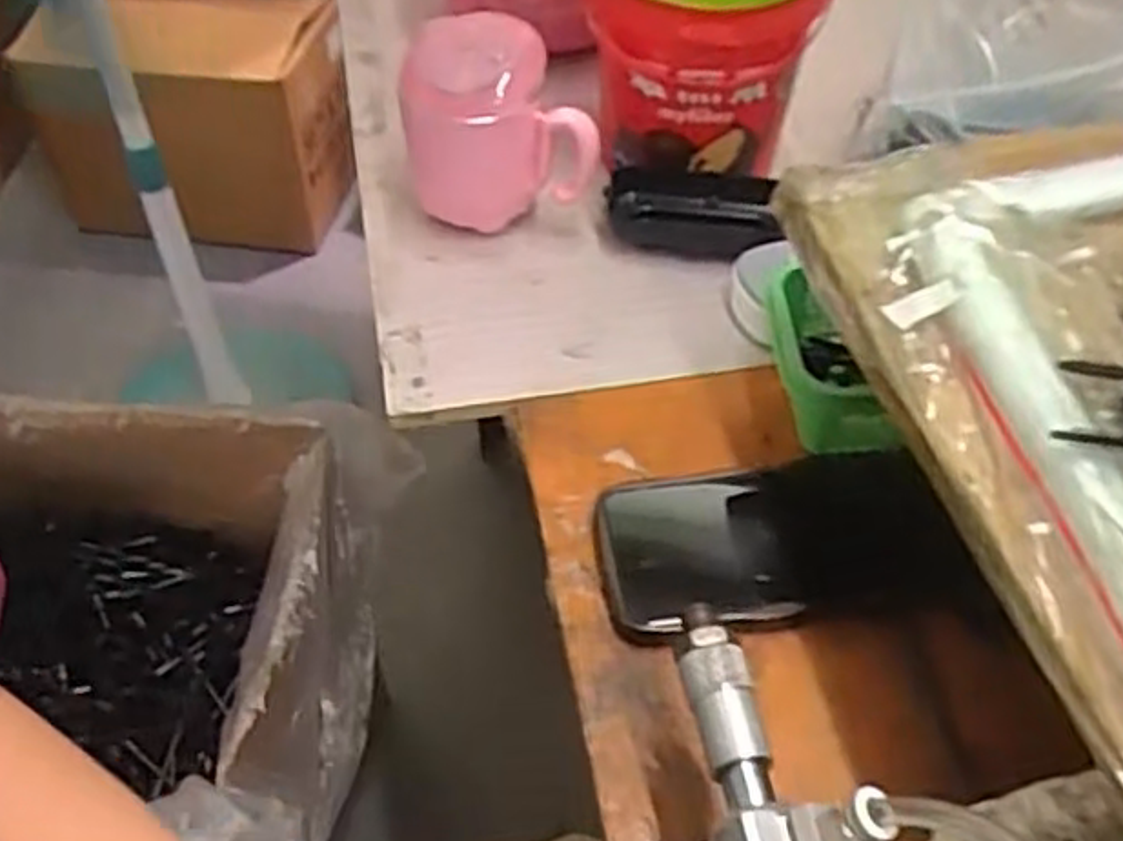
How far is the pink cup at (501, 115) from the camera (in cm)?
61.0
